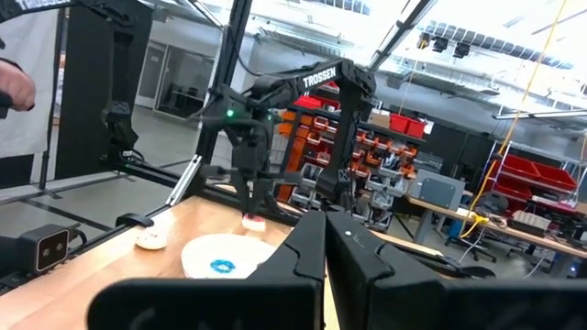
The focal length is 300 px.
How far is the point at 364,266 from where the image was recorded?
0.205ft

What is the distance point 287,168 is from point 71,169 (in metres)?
1.823

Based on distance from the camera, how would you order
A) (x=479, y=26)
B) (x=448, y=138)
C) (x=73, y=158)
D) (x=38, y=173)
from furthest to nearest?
1. (x=448, y=138)
2. (x=479, y=26)
3. (x=73, y=158)
4. (x=38, y=173)

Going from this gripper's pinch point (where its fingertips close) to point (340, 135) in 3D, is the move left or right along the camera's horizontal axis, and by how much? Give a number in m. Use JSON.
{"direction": "right", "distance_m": 0.101}

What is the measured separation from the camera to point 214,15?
420.3cm

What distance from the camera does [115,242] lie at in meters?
0.468

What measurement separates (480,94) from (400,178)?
2.914 meters

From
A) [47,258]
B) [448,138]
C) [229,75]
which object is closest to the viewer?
[47,258]

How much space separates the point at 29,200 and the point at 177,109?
2.726 meters

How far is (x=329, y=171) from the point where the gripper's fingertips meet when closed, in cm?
64.4

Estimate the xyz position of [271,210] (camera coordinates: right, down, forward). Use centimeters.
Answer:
(-6.0, 11.4, 77.4)

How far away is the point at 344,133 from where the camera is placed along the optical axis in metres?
0.717

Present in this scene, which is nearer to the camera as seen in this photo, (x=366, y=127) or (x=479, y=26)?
(x=366, y=127)

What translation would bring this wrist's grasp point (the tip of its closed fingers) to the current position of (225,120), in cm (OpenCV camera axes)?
(-12.6, -9.4, 38.0)

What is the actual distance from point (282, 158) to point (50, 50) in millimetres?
1799

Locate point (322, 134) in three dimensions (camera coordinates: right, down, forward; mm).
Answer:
(223, -264, 2431)

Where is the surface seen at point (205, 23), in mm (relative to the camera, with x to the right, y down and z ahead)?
(-1325, -2130, 4389)

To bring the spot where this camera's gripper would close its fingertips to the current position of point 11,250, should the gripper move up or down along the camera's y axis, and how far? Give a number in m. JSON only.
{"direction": "down", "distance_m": 0.084}

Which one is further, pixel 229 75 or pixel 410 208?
pixel 410 208

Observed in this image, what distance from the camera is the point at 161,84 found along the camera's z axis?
4526mm

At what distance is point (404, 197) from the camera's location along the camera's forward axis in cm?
229.0

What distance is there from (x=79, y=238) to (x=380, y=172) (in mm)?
2066

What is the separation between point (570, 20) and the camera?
301.2cm

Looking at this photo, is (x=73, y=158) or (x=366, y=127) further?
(x=73, y=158)

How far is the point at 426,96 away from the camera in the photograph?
4.366 meters

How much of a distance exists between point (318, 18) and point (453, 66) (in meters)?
1.965

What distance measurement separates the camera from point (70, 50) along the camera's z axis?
6.772 ft
